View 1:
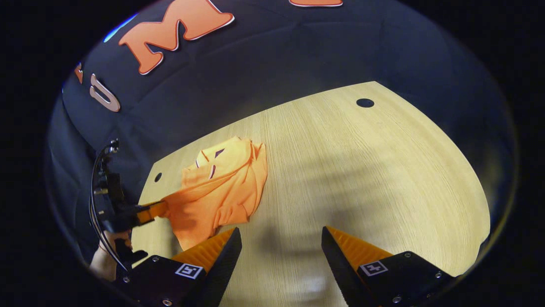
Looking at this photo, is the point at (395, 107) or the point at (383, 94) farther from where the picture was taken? the point at (383, 94)
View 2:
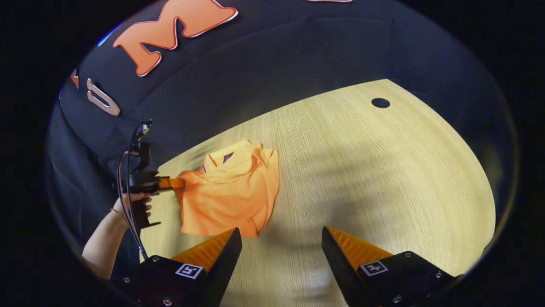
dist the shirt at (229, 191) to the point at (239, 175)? 4.8 cm
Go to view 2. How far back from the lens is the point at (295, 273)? 17.7 cm
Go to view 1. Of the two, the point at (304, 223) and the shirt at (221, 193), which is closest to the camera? the point at (304, 223)
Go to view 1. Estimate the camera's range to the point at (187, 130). 57.4 cm
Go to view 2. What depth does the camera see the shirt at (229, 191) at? 34.7 cm
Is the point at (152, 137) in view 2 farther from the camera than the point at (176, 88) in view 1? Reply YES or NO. YES
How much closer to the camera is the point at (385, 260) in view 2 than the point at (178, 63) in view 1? 28.2 cm
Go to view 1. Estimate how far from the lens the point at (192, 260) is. 7.7 cm
